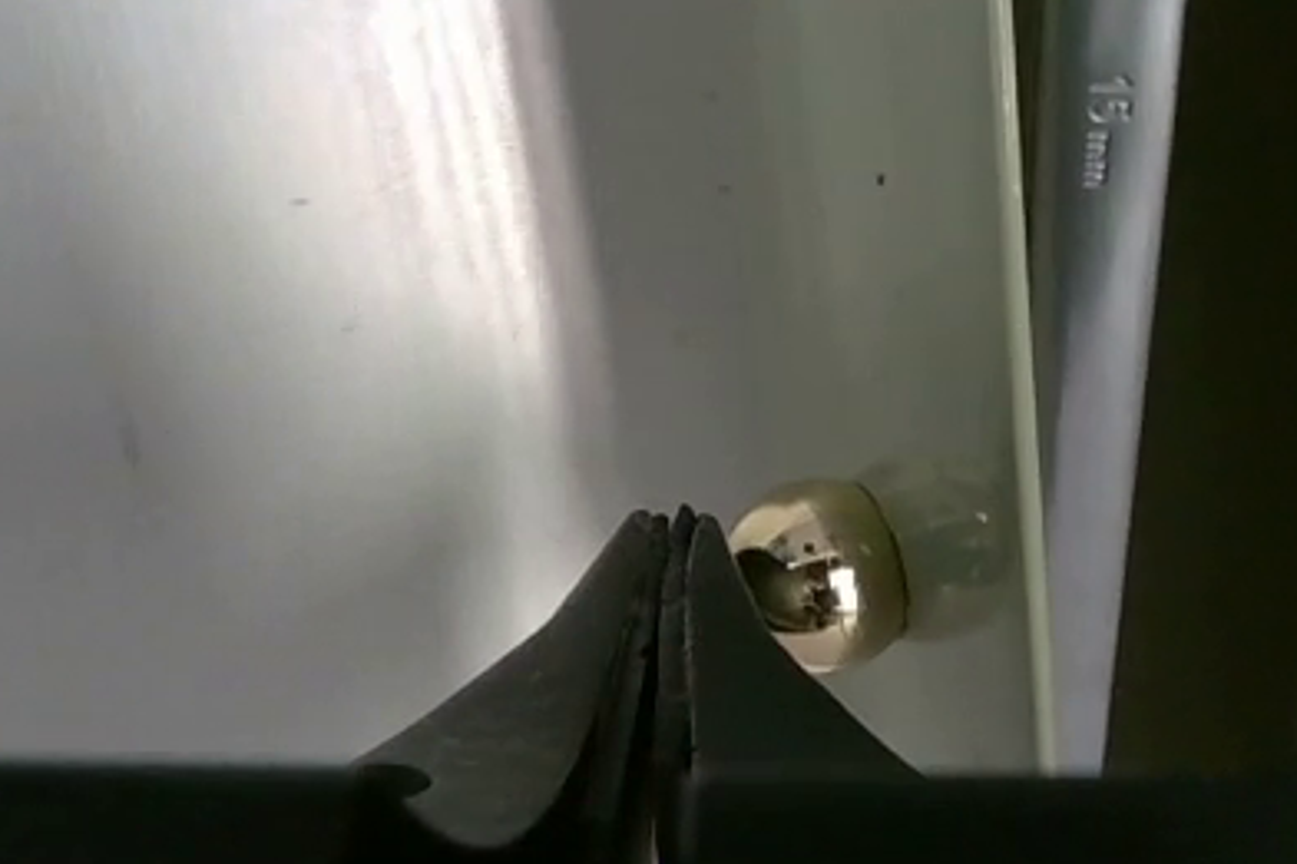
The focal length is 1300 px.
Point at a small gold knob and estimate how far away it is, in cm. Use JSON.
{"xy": [815, 567], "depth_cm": 13.5}
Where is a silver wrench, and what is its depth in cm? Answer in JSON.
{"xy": [1123, 84], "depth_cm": 11.6}
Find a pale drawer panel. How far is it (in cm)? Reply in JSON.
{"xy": [908, 84], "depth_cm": 12.2}
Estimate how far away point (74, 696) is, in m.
0.184
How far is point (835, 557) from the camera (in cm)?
13.4
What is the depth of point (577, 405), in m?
0.198
